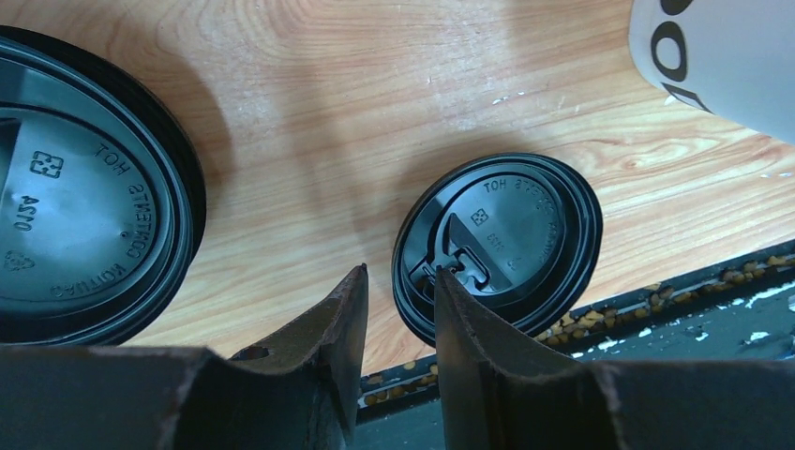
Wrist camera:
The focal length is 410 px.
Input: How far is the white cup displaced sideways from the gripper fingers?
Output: Right 8.7cm.
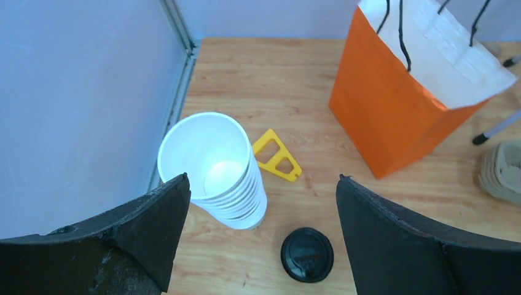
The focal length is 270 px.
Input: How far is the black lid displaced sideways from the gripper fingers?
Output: Right 7.6cm.
